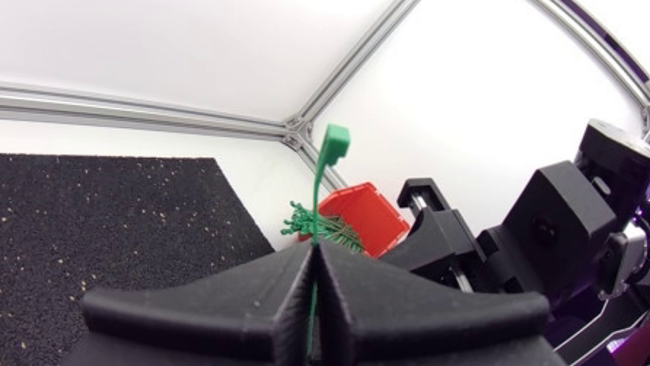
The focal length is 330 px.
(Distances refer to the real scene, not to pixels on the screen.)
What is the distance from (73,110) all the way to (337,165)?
67.6cm

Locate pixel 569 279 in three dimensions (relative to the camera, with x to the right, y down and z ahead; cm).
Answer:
(11.3, 4.7, 11.8)

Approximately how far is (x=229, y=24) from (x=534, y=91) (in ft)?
2.29

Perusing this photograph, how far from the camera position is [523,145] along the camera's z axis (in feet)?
2.25

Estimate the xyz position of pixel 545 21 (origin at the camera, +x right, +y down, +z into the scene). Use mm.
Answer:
(564, -392, 620)

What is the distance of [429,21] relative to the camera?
30.08 inches

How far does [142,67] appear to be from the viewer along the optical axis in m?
0.47

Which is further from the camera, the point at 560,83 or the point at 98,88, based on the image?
the point at 560,83

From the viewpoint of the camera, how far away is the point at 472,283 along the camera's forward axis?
0.510 feet

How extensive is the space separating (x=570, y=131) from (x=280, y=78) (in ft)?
2.37

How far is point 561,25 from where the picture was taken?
23.66 inches

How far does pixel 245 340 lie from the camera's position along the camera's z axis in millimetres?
41

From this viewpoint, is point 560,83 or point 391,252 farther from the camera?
point 560,83

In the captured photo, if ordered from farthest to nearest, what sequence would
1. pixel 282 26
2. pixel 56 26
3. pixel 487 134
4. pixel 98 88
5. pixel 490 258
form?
pixel 487 134 > pixel 282 26 > pixel 98 88 > pixel 56 26 > pixel 490 258

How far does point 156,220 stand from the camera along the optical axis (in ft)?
1.32

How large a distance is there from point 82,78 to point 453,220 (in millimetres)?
542

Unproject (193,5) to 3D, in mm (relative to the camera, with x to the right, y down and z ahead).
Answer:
(-212, -284, 445)

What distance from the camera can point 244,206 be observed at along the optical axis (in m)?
0.57

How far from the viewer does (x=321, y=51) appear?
771mm

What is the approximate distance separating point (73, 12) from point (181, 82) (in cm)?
26.5

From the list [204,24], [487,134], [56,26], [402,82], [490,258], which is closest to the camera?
[490,258]

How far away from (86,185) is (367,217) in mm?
579

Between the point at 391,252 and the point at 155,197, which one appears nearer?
the point at 391,252
